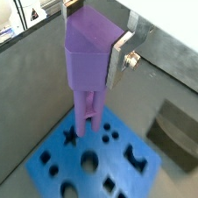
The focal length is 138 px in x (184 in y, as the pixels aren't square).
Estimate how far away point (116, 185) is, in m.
0.291
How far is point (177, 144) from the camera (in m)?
0.327
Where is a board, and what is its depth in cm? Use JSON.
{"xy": [118, 168], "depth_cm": 30.8}
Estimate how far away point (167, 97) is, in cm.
46.5
